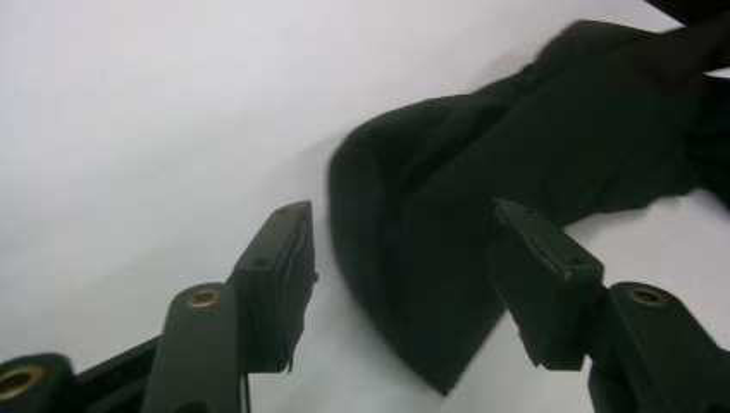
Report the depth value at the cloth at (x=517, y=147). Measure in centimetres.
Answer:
Its depth is about 17.4 cm.
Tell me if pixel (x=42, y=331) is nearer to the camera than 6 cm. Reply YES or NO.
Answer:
NO
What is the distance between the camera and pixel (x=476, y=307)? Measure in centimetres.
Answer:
The camera is 15.1 cm from pixel (x=476, y=307).
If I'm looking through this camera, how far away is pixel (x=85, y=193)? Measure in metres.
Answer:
It's 0.157 m away.
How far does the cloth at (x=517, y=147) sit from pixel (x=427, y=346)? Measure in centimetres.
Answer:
Somewhere around 10.0 cm.
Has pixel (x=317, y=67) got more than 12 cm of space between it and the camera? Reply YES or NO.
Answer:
YES
